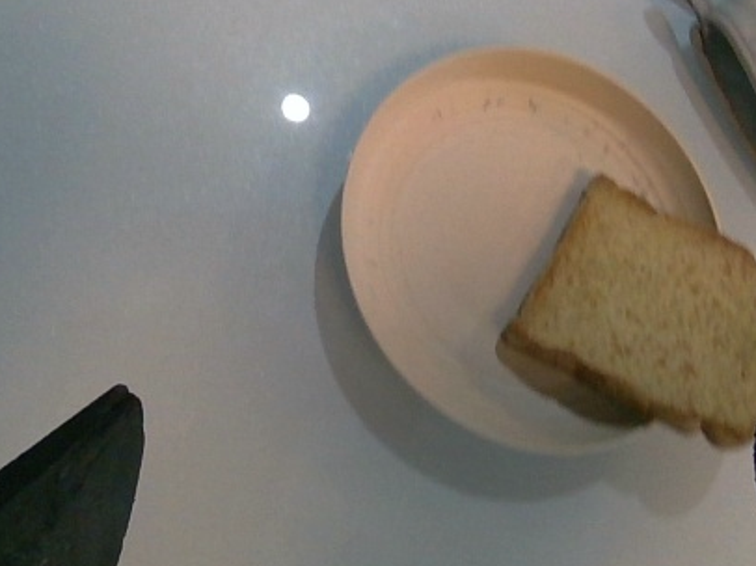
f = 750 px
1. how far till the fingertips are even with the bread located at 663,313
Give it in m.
Still 0.229 m.
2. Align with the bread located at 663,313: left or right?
Right, judging by the image.
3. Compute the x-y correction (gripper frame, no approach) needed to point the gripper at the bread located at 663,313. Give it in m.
Shift 0.134 m right and 0.138 m down.
